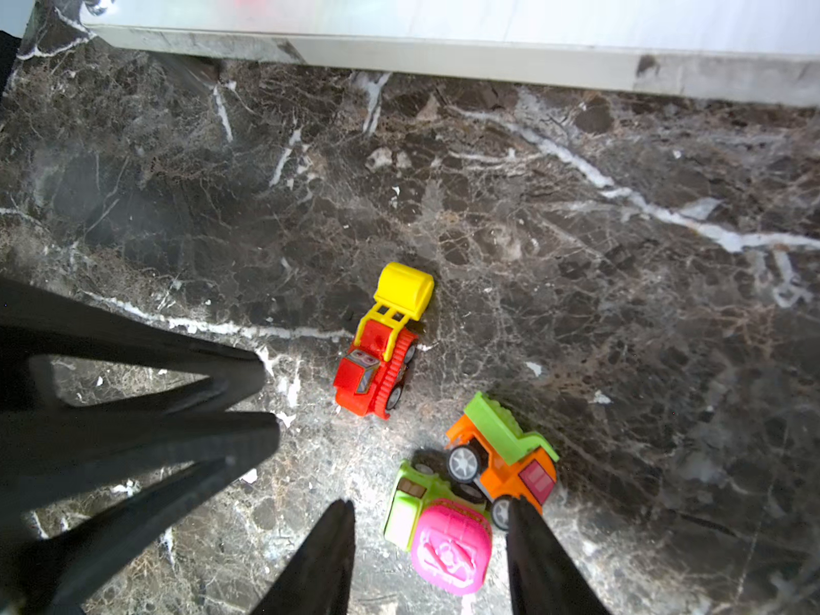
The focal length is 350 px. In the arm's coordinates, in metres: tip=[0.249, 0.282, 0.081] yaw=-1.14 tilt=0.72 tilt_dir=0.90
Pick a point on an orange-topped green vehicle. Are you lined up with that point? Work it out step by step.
Orange-topped green vehicle: at (499, 457)
Spot straight below the gripper: (465, 475)
Offset right in the image ≈ 0.012 m
Offset up in the image ≈ 0.005 m
Image right, in the arm's axes = (cos(yaw), sin(yaw)) = (cos(-1.14), sin(-1.14)) = (0.418, -0.909)
Image up, in the arm's axes = (-sin(yaw), cos(yaw)) = (0.909, 0.418)
Move = offset right · image right + offset up · image up = 0.012 · (0.418, -0.909) + 0.005 · (0.909, 0.418) = (0.010, -0.009) m
Goal = tip + move = (0.249, 0.282) + (0.010, -0.009) = (0.259, 0.273) m
Distance to move = √(0.010² + (-0.009)²) = 0.013 m
Lined up (within 0.02 m)? 0.013 < 0.02, so yes
